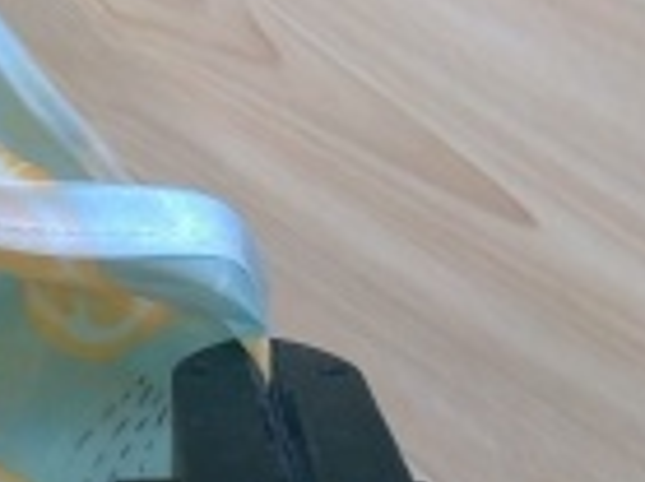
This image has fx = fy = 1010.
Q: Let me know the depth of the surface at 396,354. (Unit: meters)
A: The camera is 0.213 m from the surface at 396,354.
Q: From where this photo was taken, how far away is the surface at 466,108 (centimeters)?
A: That's 24.8 cm.
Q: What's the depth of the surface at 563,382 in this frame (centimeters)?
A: Depth: 21.5 cm.
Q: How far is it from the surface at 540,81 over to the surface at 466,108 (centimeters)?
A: Straight line: 2.1 cm.
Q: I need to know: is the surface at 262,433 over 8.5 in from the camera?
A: no
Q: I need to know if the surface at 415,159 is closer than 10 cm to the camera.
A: no
